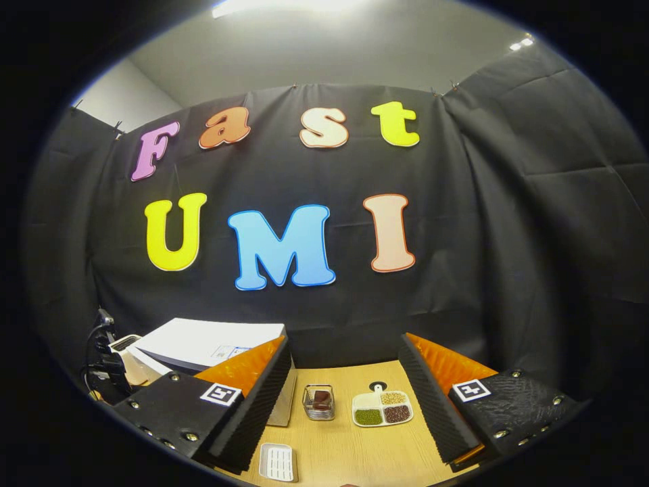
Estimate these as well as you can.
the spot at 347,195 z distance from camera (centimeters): 71.8
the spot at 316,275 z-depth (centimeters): 70.2
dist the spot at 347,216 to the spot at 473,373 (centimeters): 66.8
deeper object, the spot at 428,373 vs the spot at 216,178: spot at 216,178
